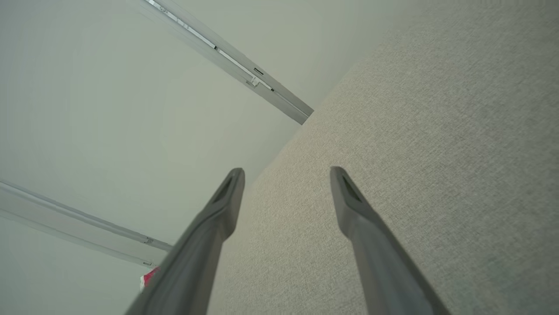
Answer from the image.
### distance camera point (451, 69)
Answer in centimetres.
The camera is 21.4 centimetres from point (451, 69).

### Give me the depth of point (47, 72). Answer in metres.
Looks like 0.635 metres.

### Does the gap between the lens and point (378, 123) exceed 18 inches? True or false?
False.

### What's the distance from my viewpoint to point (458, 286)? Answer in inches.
About 5.3 inches from the camera.

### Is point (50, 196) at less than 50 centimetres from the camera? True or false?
False.

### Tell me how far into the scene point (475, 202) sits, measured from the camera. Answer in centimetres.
14.7 centimetres.

